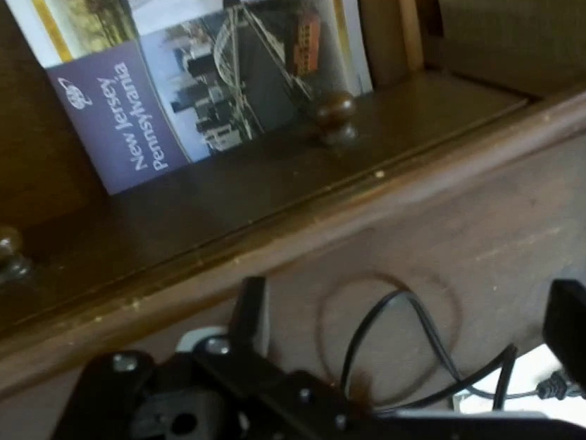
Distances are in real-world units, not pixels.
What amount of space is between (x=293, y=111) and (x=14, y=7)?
0.621ft

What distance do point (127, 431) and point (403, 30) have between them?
31.9 centimetres

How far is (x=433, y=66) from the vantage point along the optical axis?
34.7 cm

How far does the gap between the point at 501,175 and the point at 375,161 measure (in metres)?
0.059

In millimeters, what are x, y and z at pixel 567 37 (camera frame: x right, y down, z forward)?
(337, -224, 631)

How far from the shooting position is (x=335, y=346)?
248 millimetres

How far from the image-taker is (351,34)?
385 millimetres

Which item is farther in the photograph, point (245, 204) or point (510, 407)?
point (510, 407)

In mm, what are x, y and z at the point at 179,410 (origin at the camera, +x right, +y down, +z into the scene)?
(-25, 41, 112)

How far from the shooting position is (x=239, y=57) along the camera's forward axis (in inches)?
14.42

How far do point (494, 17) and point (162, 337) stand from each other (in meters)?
0.709

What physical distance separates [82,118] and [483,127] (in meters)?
0.260

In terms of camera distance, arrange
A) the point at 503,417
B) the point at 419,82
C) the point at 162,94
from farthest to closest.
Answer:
the point at 162,94
the point at 419,82
the point at 503,417

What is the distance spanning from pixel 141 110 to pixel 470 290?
0.244 metres

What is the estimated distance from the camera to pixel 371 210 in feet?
0.631

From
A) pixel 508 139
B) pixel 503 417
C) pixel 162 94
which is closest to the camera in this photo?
pixel 503 417

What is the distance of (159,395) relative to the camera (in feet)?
0.354

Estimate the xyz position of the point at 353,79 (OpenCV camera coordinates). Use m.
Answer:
(0.047, -0.108, 0.401)

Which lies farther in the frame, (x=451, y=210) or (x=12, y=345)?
(x=451, y=210)

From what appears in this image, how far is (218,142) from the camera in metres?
0.388

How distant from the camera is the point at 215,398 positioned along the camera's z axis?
0.107 metres

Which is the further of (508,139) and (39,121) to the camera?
(39,121)

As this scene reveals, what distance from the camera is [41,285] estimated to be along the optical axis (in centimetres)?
24.1
